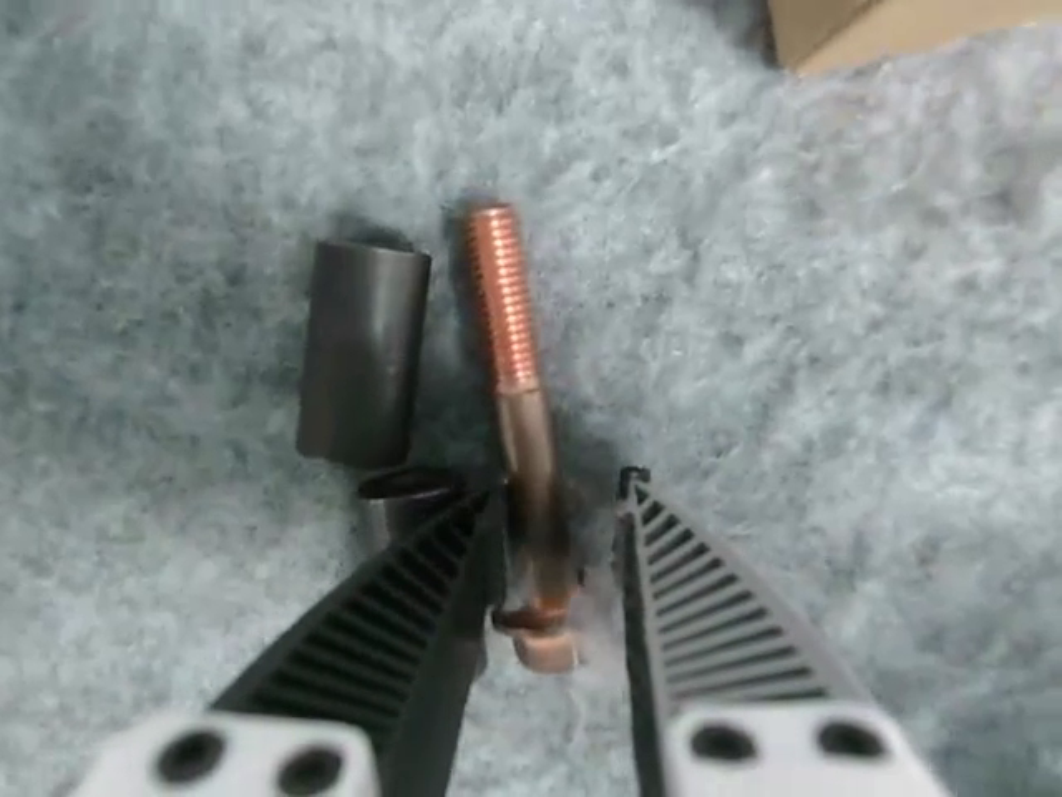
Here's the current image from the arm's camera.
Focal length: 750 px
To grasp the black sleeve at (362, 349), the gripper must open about 1.7 centimetres.
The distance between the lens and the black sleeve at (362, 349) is 11.4 centimetres.
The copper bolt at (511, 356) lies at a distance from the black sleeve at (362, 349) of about 2.3 centimetres.
